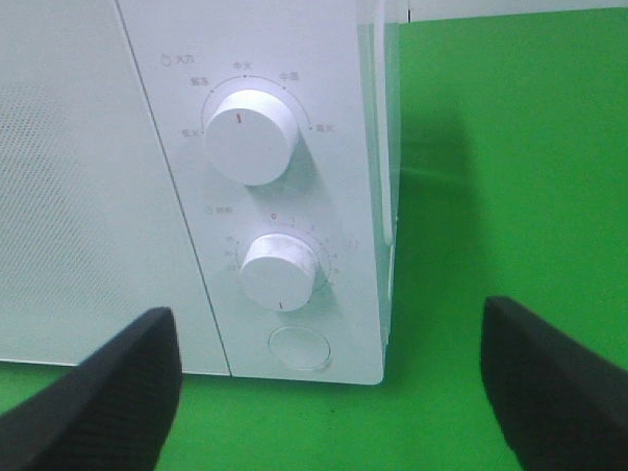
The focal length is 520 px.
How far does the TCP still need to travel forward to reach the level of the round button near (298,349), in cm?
about 13.9 centimeters
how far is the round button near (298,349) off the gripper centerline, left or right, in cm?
left: 1.0 centimeters
